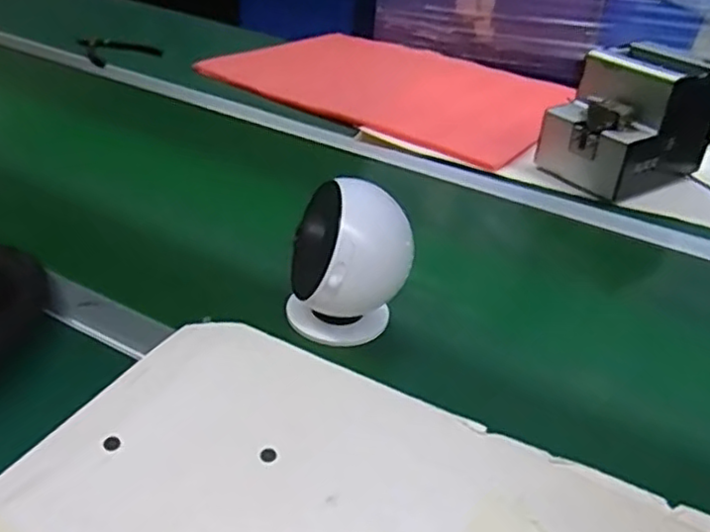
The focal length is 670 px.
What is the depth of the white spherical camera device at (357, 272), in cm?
52.4
